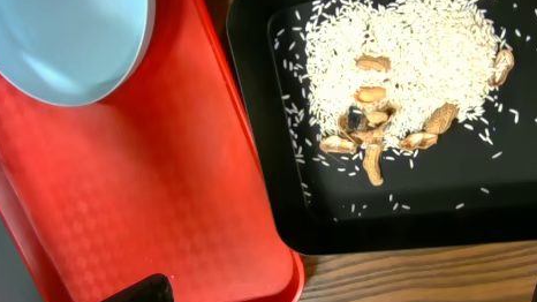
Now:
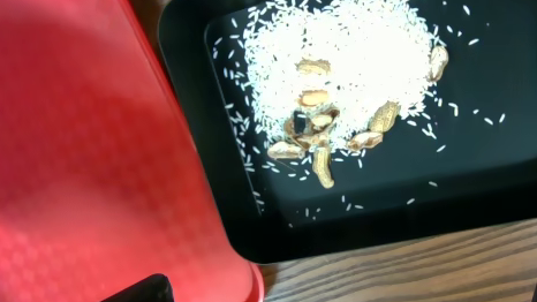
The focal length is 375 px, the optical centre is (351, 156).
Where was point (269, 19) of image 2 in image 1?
[332, 13]
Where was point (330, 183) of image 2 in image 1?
[379, 181]
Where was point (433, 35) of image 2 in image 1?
[500, 38]
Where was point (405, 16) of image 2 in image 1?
[472, 17]
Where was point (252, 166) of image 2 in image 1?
[303, 158]
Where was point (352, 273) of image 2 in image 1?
[392, 273]
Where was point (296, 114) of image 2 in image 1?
[352, 110]
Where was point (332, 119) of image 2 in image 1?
[387, 117]
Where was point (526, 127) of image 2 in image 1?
out of view
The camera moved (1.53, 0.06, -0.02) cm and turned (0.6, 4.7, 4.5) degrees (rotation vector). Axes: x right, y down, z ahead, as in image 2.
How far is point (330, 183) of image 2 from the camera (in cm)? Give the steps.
Match in image 1: (379, 181)
Lens distortion: small
With the camera's turn undone = (379, 181) rotated by (-0.6, -4.7, -4.5) degrees = (350, 184)
Shift in x = 350 - 330 = 20 px
Pixels from centre = 350 - 351 = -1 px
Depth = (focal length * move right - pixels from centre * move ahead) / shift = (375 * 1.53 - (-1) * (-0.02)) / 20 = (573.75 - 0.02) / 20 = 573.73 / 20 = 28.7 cm
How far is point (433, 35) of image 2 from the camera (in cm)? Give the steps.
Match in image 1: (500, 38)
Lens distortion: small
With the camera's turn undone = (500, 38) rotated by (-0.6, -4.7, -4.5) degrees = (456, 36)
Shift in x = 456 - 433 = 23 px
Pixels from centre = 456 - 351 = 105 px
Depth = (focal length * move right - pixels from centre * move ahead) / shift = (375 * 1.53 - 105 * (-0.02)) / 23 = (573.75 - (-2.1)) / 23 = 575.85 / 23 = 25.0 cm
